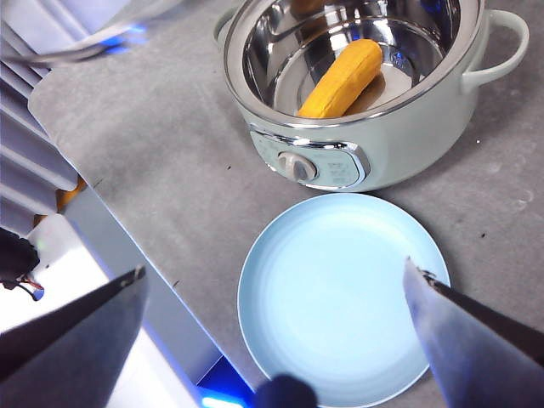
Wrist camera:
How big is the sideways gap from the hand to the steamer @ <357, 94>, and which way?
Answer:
From here, 8.3 cm right.
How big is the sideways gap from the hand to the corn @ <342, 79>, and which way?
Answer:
From here, 6.4 cm right.
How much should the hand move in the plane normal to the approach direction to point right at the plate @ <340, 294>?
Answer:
It's 6.1 cm right and 14.7 cm down.
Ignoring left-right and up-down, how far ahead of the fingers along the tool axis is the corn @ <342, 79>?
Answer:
Looks like 28.6 cm.
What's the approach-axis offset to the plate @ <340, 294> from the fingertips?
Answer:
About 20.1 cm along the axis.
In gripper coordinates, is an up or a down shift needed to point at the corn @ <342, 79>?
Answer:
It's up in the gripper's frame.
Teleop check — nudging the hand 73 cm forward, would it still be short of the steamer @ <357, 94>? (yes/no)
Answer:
no
